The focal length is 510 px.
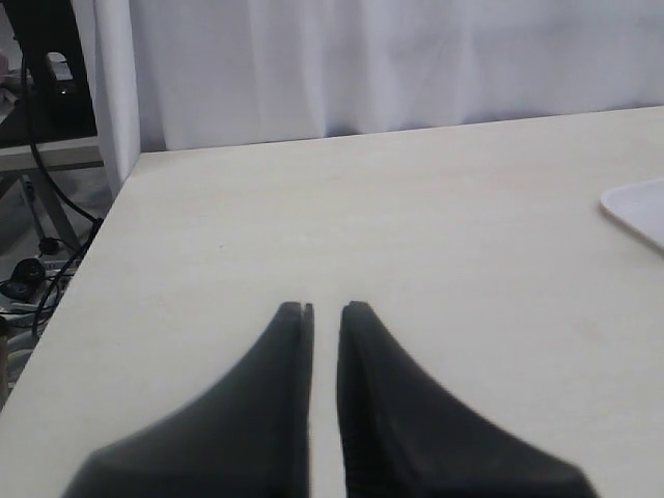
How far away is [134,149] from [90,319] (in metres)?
0.28

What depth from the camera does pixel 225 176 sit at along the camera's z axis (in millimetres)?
592

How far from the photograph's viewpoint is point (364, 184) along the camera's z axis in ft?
1.84

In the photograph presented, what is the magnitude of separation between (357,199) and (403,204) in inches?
1.89

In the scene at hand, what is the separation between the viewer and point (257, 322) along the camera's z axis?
390 millimetres

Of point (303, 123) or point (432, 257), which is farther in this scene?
point (303, 123)

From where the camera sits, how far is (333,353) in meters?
0.36

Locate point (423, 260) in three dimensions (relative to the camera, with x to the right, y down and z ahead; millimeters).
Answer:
(81, 30, 441)

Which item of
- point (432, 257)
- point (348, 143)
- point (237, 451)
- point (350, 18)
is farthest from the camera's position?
point (348, 143)

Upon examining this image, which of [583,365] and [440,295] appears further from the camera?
[440,295]

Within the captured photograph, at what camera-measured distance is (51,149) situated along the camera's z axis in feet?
2.33

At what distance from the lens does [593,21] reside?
636 millimetres

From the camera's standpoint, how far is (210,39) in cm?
58.1

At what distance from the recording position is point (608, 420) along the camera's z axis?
303 mm

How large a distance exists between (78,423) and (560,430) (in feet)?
0.96

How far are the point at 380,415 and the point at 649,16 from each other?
0.75m

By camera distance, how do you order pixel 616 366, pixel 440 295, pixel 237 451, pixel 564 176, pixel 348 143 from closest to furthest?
pixel 237 451
pixel 616 366
pixel 440 295
pixel 564 176
pixel 348 143

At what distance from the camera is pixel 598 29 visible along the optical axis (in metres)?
0.64

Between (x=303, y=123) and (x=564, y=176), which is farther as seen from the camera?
(x=303, y=123)

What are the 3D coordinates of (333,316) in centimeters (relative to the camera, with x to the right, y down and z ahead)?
(0.3, 6.9, 38.9)

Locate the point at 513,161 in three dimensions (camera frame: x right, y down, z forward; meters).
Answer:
(0.209, -0.074, 0.586)

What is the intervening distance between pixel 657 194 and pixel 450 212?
7.99 inches

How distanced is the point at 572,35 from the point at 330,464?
596 mm
